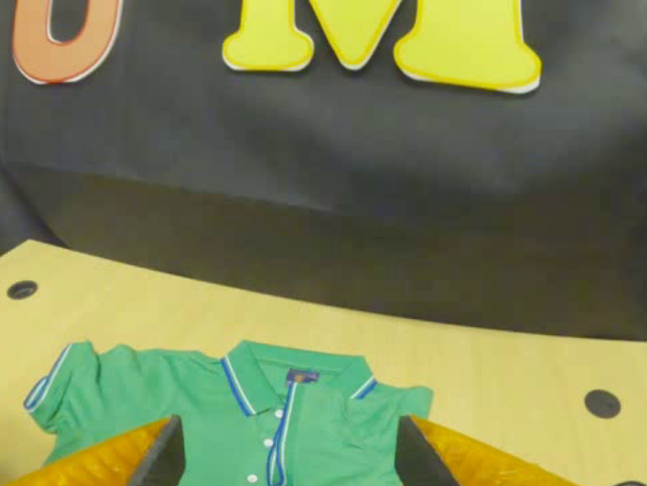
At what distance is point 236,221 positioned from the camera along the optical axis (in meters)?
0.539

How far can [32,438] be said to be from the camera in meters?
0.316

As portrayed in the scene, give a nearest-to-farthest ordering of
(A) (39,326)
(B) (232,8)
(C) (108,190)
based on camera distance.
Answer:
(B) (232,8)
(A) (39,326)
(C) (108,190)

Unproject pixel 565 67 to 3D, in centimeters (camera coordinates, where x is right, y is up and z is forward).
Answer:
(24.0, 19.0, 33.9)

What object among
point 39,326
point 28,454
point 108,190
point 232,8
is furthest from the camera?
point 108,190

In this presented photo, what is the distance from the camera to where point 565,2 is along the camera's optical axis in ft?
1.000

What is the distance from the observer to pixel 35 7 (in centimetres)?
46.3

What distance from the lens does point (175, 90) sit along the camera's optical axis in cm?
47.3

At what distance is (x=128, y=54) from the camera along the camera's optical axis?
46.6 cm

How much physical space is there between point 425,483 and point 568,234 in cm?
41.9

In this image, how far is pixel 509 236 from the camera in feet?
1.496

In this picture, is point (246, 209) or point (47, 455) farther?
point (246, 209)

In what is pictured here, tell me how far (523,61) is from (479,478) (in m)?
0.402

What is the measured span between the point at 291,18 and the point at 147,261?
1.500ft

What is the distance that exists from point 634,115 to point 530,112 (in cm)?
11.8

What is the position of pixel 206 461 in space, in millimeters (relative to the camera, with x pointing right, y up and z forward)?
(-100, -221, 327)

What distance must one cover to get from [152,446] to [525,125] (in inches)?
16.66

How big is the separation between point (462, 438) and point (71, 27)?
2.229ft

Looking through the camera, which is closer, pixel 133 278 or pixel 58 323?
pixel 58 323

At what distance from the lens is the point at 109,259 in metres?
0.660

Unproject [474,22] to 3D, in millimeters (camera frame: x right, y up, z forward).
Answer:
(151, 240, 348)

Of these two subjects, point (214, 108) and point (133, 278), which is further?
point (133, 278)

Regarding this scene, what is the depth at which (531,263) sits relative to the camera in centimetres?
47.1
